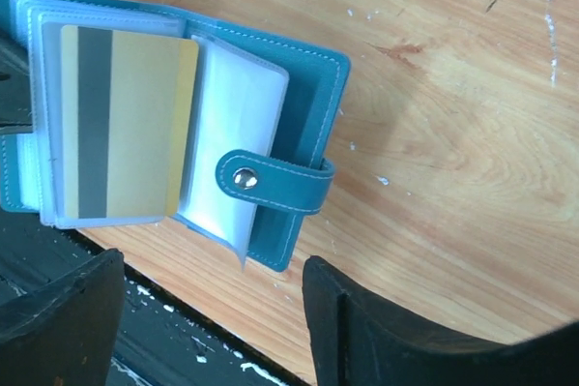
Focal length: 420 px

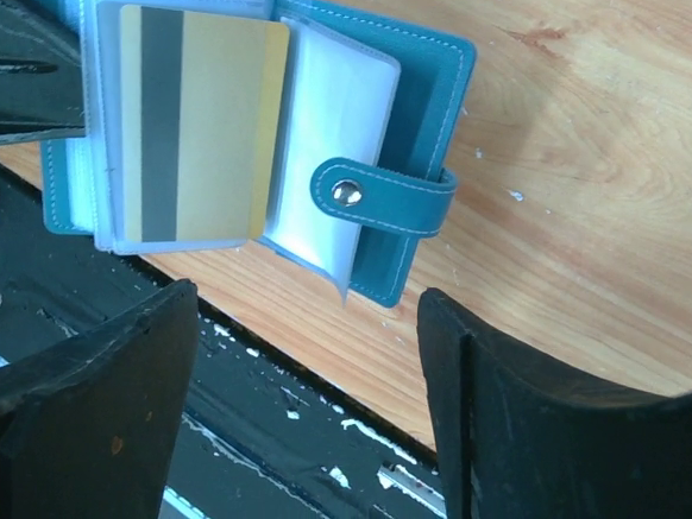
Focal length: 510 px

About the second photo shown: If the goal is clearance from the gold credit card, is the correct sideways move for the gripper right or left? right
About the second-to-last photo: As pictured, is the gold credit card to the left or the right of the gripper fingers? left
